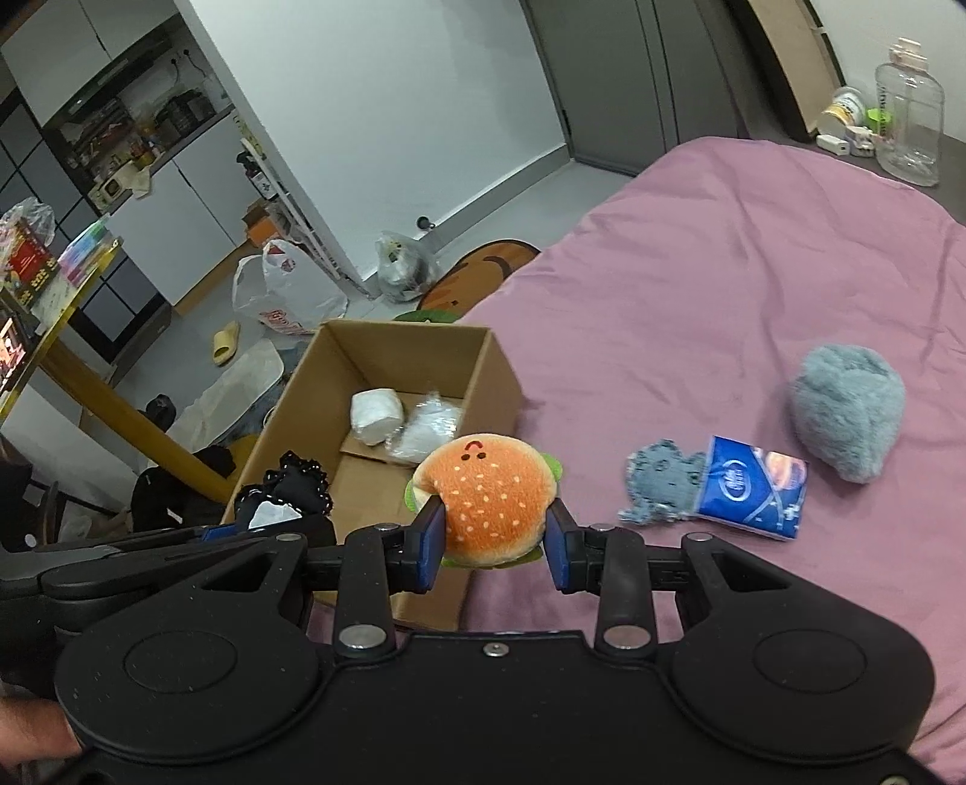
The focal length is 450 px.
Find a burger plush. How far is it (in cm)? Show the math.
Pixel: (494, 483)
Endpoints: (461, 565), (499, 435)
Apparent size = √((499 - 461)² + (565 - 435)²) = 135 px
Real size ≈ 4.4 cm
Distance = focal length · real size / apparent size = 450 · 4.4 / 135 = 14.7 cm
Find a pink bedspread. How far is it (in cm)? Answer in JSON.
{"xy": [675, 314], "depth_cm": 36.5}
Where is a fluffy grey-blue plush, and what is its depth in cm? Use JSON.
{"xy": [846, 394], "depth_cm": 20.2}
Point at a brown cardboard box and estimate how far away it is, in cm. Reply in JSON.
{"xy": [414, 358], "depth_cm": 35.4}
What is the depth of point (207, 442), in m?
1.242
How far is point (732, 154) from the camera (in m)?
0.458
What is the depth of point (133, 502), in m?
0.979
